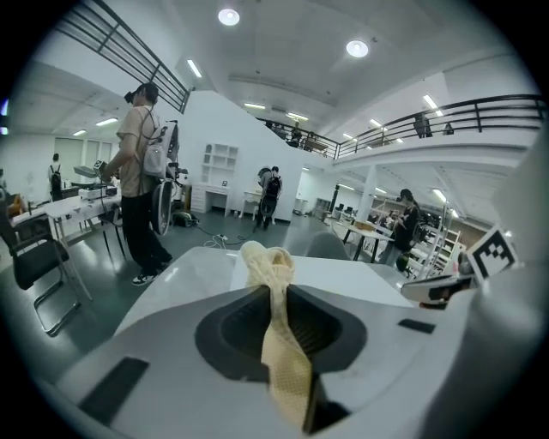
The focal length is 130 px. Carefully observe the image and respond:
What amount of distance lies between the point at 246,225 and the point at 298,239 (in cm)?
128.1

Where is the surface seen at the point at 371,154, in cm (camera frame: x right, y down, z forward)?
(267.9, -186.2, 296.1)

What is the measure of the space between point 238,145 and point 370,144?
4414 mm

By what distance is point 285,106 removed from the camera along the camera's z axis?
6.083m

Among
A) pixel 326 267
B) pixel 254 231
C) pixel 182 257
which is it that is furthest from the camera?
pixel 254 231

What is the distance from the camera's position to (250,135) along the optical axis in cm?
327.6

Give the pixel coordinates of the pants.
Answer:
(268, 261)

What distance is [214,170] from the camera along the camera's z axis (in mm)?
3348

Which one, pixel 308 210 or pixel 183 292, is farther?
pixel 308 210

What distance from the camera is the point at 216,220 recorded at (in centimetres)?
288.7

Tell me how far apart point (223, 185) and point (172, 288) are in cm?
369.5

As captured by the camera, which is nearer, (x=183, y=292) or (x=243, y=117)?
(x=183, y=292)

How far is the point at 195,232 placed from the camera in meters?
2.084

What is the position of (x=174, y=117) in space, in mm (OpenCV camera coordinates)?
(-3011, -3022, 2608)

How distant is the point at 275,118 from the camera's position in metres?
6.796

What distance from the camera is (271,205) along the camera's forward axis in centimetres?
265.1

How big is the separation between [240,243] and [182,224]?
47.93 inches

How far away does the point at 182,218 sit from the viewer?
2147 millimetres
